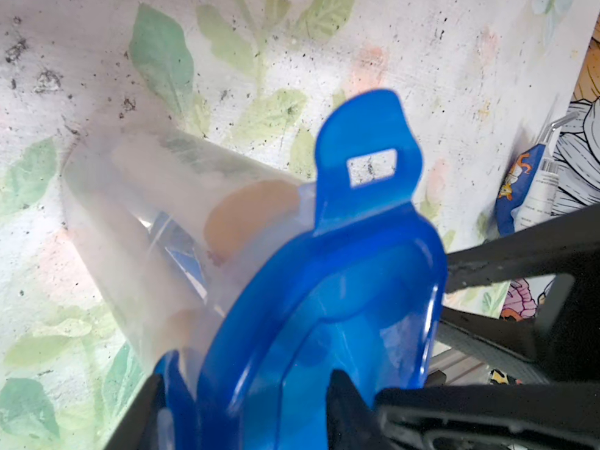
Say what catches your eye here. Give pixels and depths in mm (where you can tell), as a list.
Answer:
- lid (312, 317): 95 mm
- orange cap (253, 203)

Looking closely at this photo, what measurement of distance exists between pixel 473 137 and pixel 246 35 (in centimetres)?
31.1

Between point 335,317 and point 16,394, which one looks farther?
point 16,394

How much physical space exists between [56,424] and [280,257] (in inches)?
8.07

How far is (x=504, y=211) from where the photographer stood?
0.536m

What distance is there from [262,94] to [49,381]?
18.5cm

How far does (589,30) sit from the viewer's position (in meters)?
0.579

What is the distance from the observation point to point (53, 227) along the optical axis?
0.181m

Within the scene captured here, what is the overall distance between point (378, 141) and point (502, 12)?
15.65 inches

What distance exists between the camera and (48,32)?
0.493 ft

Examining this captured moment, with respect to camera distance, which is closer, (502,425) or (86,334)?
(502,425)

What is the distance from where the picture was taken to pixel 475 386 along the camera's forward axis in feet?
0.410

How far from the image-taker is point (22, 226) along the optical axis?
0.172 m

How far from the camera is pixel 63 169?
0.573 feet

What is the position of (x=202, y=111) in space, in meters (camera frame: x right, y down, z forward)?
(-0.054, -0.058, 0.214)

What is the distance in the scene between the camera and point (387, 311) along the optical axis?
11.7cm

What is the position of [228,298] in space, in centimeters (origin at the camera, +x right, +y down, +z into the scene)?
(-1.6, 1.4, 8.9)

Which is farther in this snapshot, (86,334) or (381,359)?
(86,334)
